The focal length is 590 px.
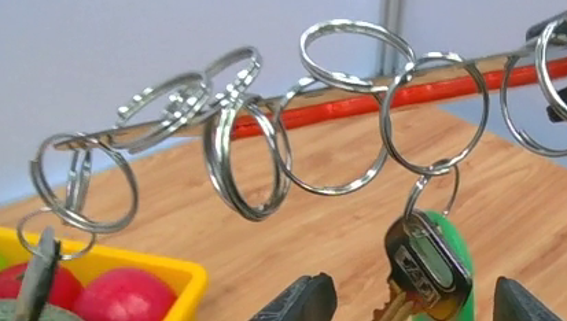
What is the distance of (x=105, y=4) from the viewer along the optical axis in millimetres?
715

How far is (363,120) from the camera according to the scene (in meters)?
0.877

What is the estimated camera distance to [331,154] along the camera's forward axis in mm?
794

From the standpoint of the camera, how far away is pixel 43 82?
0.706 meters

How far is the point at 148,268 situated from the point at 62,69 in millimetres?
294

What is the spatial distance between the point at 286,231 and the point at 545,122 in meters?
0.446

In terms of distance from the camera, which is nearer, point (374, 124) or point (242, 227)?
point (242, 227)

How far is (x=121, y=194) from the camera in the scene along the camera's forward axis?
720 millimetres

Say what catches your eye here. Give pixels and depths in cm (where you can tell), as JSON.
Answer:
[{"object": "red keyring", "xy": [293, 121]}, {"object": "key", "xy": [412, 276], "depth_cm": 12.9}, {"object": "yellow fruit tray", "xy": [179, 276], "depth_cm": 51.2}]

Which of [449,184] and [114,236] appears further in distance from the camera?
[449,184]

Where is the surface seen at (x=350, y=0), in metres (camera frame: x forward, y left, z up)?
(0.949, -0.108, 0.248)

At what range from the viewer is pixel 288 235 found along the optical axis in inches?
25.46

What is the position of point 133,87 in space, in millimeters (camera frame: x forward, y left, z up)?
(774, 172, 85)

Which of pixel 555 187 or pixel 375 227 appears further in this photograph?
pixel 555 187

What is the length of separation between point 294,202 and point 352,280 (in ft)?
0.486

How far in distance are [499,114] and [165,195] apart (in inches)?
20.28

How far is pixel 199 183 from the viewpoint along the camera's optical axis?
73.8cm

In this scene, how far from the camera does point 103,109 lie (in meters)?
0.760
